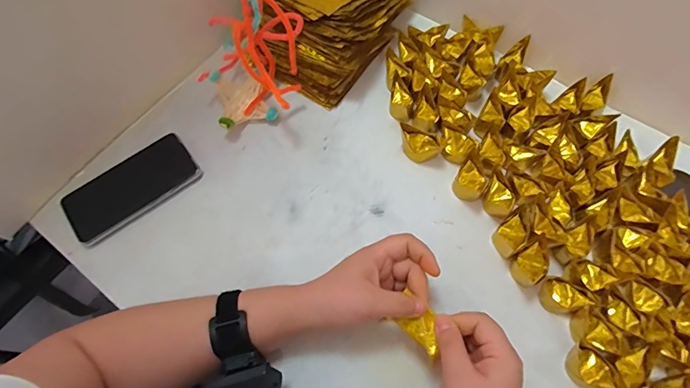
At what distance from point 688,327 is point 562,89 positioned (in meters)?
0.298

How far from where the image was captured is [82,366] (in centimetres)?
37.7

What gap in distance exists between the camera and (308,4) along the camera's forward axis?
1.809 feet

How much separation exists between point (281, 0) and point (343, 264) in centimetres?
36.4

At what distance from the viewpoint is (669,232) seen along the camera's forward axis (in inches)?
18.24

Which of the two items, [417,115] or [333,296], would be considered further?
[417,115]

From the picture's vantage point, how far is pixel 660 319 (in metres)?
0.427

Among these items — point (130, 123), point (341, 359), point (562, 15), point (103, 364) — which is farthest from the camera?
point (562, 15)

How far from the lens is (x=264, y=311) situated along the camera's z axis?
1.318ft

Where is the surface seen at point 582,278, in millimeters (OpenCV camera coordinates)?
(253, 91, 454)

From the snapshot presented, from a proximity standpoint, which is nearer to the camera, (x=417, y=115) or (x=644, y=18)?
(x=417, y=115)

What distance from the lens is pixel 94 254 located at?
0.507 metres

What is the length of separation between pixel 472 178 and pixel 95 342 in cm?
42.7

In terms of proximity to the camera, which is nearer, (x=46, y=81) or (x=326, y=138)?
(x=46, y=81)

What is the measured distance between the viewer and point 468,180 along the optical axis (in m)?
0.510

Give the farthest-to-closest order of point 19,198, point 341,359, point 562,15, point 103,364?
point 562,15, point 19,198, point 341,359, point 103,364

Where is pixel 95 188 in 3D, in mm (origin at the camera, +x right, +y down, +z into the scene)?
(-309, -7, 529)

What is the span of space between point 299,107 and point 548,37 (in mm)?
395

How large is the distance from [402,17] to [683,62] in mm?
394

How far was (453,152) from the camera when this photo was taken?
52.4cm

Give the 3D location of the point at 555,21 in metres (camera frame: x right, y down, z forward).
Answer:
(0.315, -0.259, 0.639)

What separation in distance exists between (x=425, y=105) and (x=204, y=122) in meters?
0.291

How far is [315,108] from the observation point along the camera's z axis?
57.7 cm
